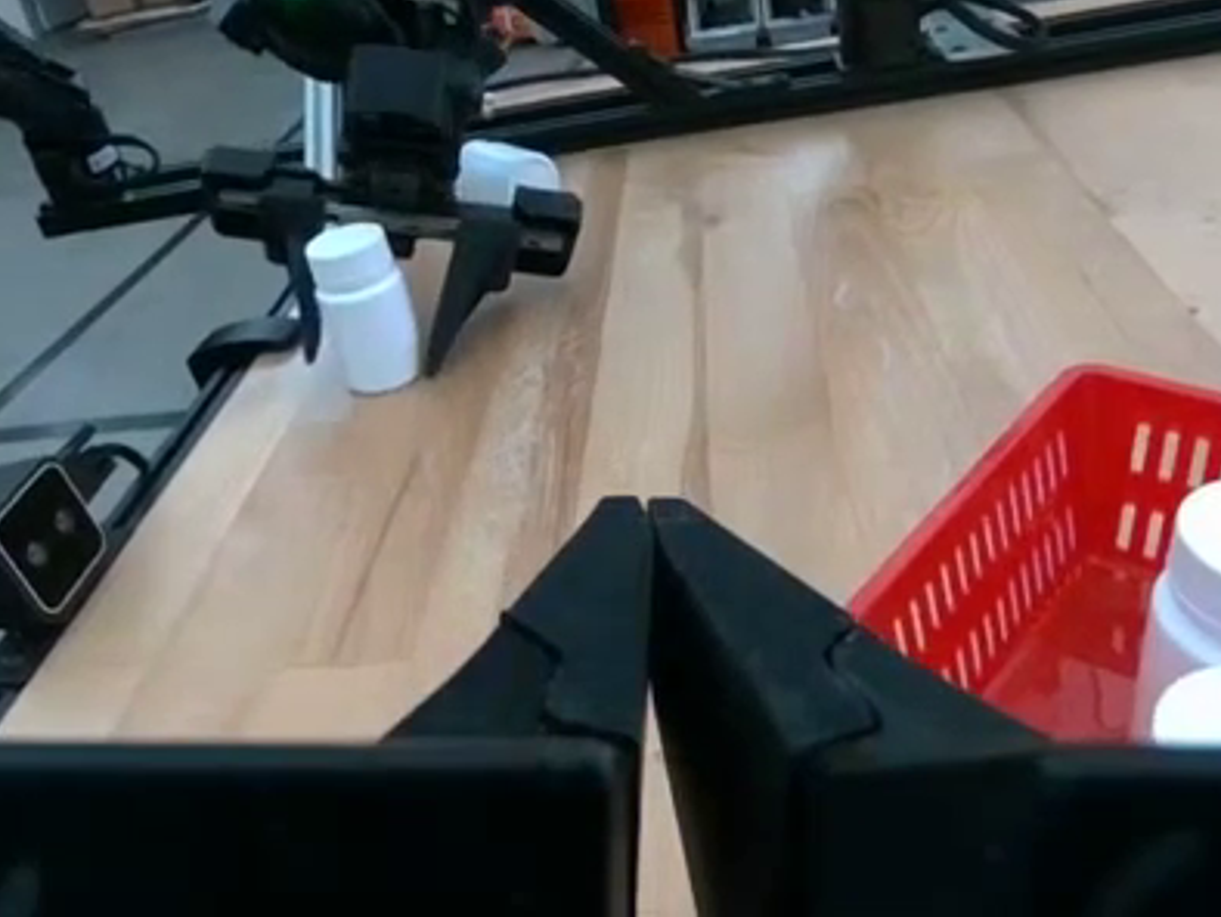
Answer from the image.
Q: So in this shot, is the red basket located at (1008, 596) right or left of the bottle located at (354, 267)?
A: right
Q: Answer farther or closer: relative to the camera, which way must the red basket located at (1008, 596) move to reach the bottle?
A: farther
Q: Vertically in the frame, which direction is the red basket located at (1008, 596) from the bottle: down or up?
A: down
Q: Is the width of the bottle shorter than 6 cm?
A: yes
